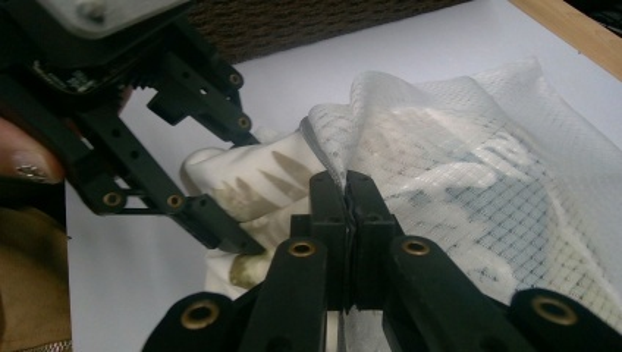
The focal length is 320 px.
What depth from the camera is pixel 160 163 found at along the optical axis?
25.9cm

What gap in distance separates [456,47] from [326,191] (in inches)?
12.56

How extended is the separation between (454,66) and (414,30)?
0.218 feet

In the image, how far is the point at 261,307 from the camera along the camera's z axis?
0.054 metres

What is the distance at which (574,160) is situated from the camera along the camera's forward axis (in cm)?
25.4

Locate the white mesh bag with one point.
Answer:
(470, 154)

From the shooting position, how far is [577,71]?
1.047 ft

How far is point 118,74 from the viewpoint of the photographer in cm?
12.1

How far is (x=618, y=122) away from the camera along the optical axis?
0.285 metres

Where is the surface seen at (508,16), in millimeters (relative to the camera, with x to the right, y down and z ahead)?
(230, -185, 367)

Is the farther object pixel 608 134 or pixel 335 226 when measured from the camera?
pixel 608 134

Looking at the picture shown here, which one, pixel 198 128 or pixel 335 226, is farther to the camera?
pixel 198 128

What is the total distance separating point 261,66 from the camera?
31.9 cm

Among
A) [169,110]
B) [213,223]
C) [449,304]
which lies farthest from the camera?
[169,110]

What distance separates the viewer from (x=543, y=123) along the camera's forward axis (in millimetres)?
270

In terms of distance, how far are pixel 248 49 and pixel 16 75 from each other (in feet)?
0.751

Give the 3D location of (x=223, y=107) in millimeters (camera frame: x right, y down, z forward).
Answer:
(-44, -35, 162)

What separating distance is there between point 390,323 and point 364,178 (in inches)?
1.98
